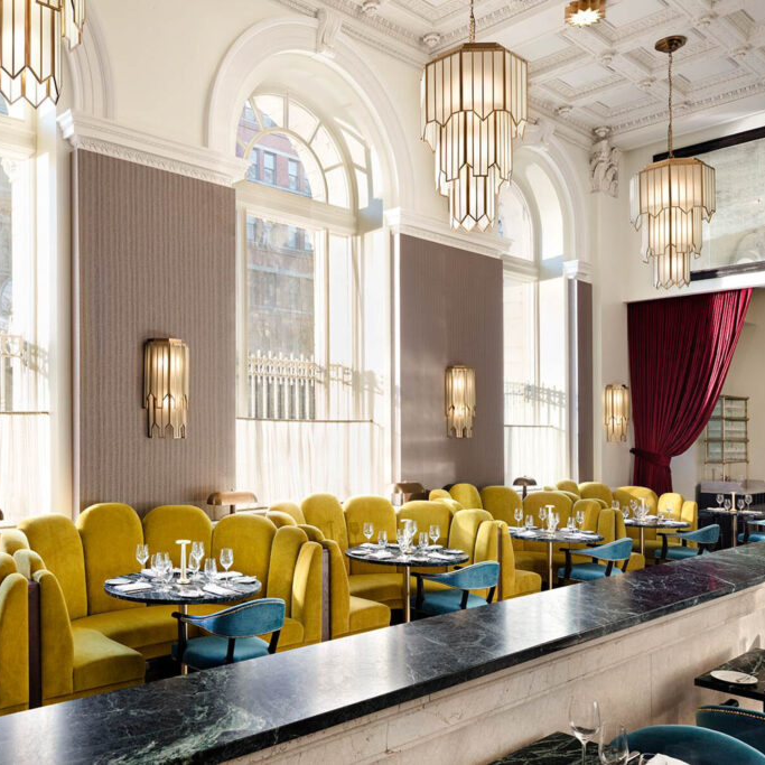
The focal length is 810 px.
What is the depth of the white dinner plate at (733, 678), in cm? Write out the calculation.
Opposite edges: (709, 674), (757, 680)
Physical size ≈ 16.3 cm
Apparent size = √((757 - 709)² + (680 - 674)²) = 48 px
Depth = focal length · physical size / apparent size = 810 · 16.3 / 48 = 275.1 cm
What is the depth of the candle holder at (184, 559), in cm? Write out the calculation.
Opposite edges: (183, 539), (183, 584)
Physical size ≈ 26.5 cm
Apparent size = 584 - 539 = 45 px
Depth = focal length · physical size / apparent size = 810 · 26.5 / 45 = 477.0 cm
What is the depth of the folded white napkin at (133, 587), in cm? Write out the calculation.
Opposite edges: (117, 590), (150, 583)
Physical size ≈ 19.1 cm
Apparent size = √((150 - 117)² + (590 - 583)²) = 34 px
Depth = focal length · physical size / apparent size = 810 · 19.1 / 34 = 455.0 cm
